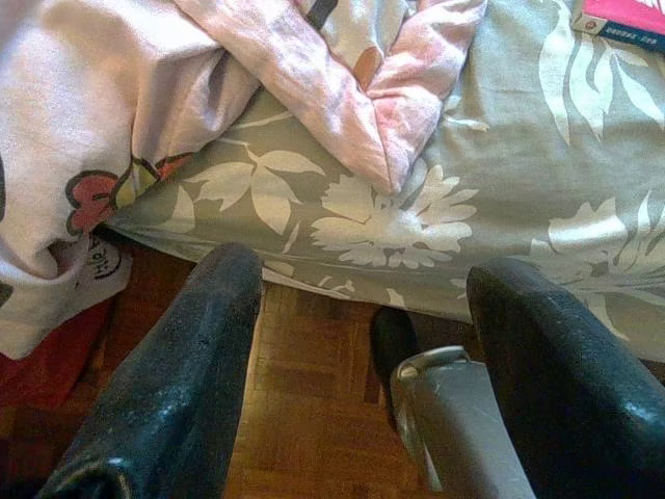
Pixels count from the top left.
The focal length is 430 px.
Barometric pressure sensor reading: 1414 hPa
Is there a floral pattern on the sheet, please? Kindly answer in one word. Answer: Yes
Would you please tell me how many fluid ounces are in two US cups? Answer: 16 US fluid ounces
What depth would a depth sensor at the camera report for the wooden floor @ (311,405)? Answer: 25.9in
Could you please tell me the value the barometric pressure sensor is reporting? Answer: The barometric pressure sensor is reporting 1414 hPa.
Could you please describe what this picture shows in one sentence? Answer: Two dark gripper fingers reach toward a bed with a grey-green sheet patterned with white flowers and a pale pink printed cloth on it, above a wooden parquet floor.
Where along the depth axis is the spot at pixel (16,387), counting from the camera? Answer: 19.9in
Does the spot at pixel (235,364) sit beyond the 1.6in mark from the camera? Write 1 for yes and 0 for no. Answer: 1
